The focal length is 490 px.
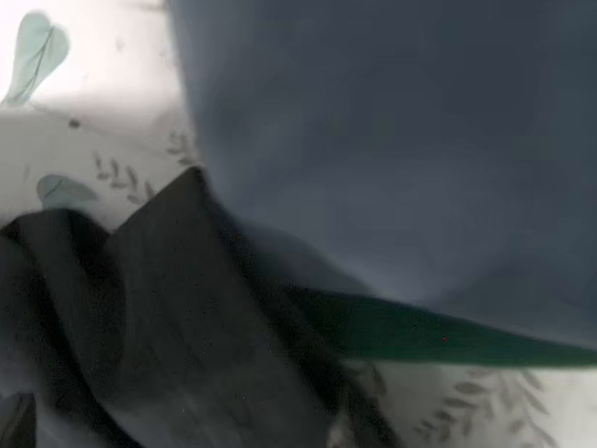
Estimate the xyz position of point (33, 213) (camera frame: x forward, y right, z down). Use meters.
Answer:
(0.143, -0.084, -0.002)

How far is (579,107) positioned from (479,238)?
23mm

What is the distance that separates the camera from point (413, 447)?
0.462 feet

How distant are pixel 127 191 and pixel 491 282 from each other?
9.2 centimetres

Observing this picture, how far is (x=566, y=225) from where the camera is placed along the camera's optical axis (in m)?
0.085

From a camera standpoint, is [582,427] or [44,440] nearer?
[44,440]

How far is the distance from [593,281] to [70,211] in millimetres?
124

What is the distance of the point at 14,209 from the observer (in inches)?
5.72

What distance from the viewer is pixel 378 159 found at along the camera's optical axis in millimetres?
86

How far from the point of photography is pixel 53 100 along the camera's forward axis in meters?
0.131

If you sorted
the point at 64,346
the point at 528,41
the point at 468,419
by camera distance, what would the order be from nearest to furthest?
1. the point at 528,41
2. the point at 64,346
3. the point at 468,419

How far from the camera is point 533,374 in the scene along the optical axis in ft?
0.422

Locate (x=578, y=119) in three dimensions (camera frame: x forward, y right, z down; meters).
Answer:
(0.080, 0.038, -0.015)

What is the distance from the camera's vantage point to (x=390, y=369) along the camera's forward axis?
13.5cm

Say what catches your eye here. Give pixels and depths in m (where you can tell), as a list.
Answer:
- slate blue-grey t-shirt (531,20): 0.077 m
- dark green t-shirt (456,334)

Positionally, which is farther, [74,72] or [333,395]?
[74,72]

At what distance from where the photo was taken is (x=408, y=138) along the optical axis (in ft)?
0.276
